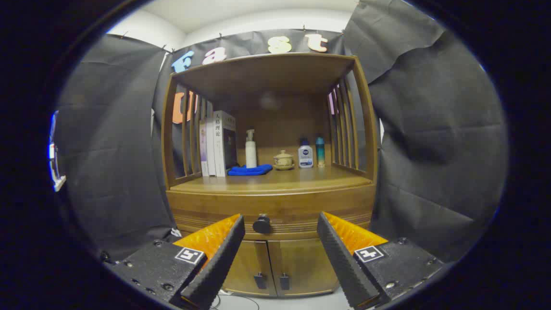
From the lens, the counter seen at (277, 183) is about 397 millimeters away.
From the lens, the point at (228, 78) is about 430 millimeters away.
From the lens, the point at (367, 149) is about 332 millimeters away.
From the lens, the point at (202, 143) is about 533 millimeters away.
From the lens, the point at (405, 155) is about 623 millimeters away.
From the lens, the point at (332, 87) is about 534 millimeters away.
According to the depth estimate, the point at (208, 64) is 330 millimeters from the camera.
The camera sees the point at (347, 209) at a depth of 306 millimeters.
